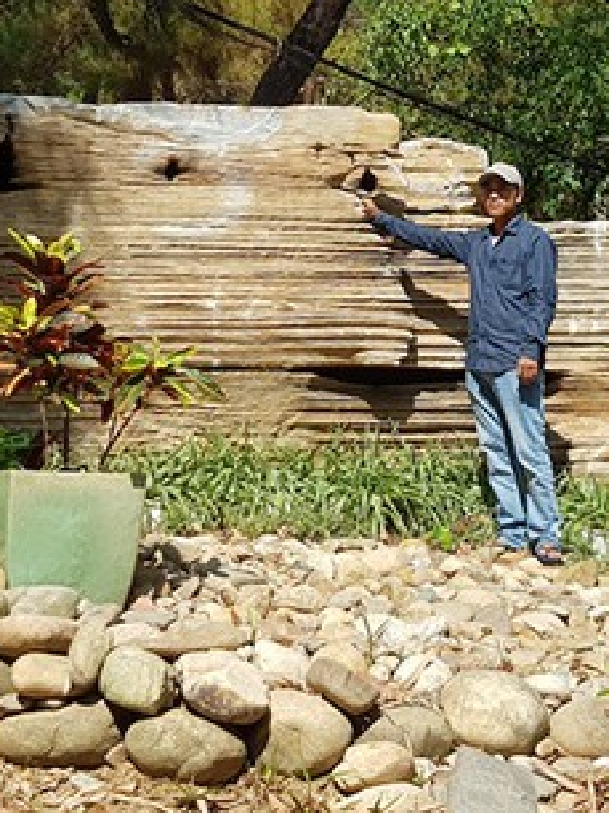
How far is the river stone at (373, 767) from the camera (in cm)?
362.9
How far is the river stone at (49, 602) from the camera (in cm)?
402.3
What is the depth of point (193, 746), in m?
3.639
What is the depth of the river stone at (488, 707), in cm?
381.1
